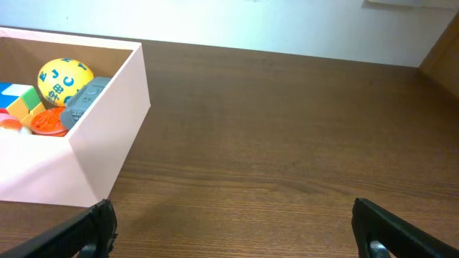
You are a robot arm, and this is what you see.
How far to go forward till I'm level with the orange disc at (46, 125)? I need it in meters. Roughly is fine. Estimated 0.19 meters.
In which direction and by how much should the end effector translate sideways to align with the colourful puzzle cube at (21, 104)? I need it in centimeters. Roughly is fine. It's 25 centimeters to the left.
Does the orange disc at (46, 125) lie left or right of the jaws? Left, that's it.
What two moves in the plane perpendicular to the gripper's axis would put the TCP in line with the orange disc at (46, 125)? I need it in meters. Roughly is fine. Move 0.22 meters to the left and 0.04 meters down.
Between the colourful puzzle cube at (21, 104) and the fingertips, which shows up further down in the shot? In the shot, the fingertips appear further down.
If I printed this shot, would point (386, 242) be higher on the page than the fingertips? No.
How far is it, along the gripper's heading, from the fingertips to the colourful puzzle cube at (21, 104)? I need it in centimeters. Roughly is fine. About 20 centimeters, forward only.
